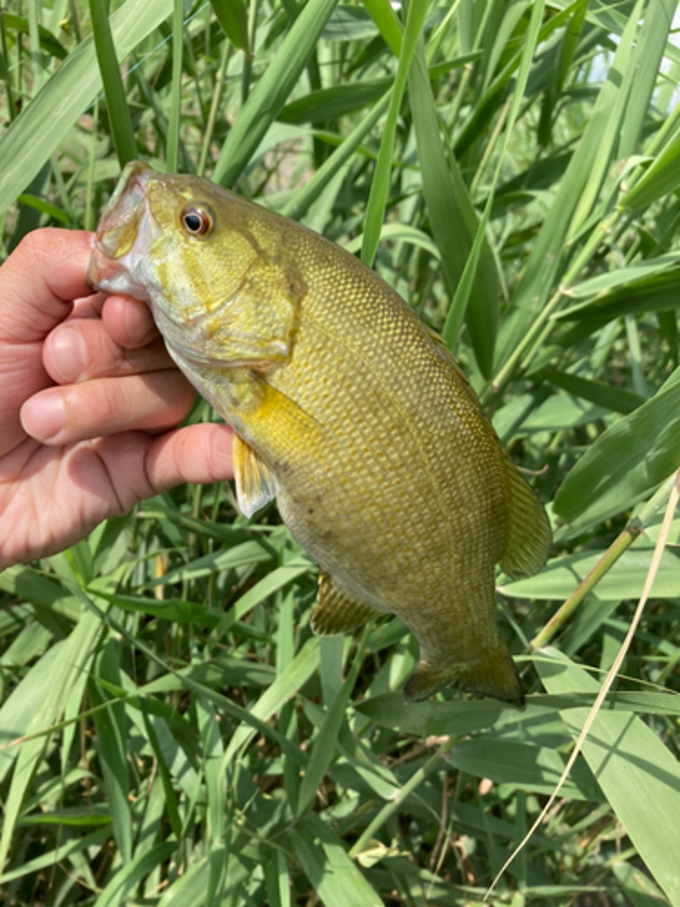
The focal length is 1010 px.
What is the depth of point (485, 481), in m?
0.384
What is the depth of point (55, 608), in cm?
50.3
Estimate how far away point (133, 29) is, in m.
0.395
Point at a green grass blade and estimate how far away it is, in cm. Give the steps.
Position in the image: (454, 214)
Opposite edges: (417, 55), (490, 370)
Size in pixels = √((490 − 417)² + (370 − 55)²) = 323 px
True size ≈ 13.5 cm
Depth = focal length × true size / size in pixels = 1010 × 13.5 / 323 = 42.2 cm
